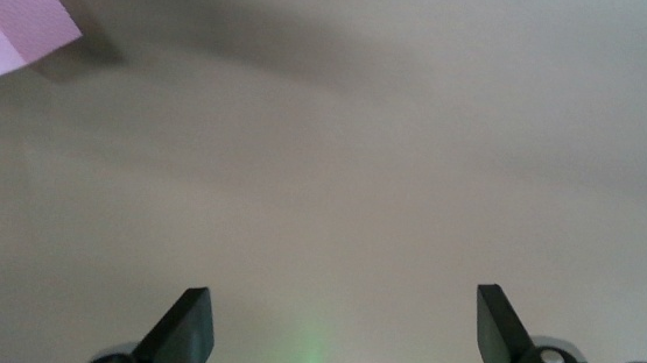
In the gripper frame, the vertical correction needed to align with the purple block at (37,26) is 4.3 in up.
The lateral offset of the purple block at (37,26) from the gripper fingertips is 8.1 in left.
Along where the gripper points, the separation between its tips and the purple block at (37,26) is 5.5 in.
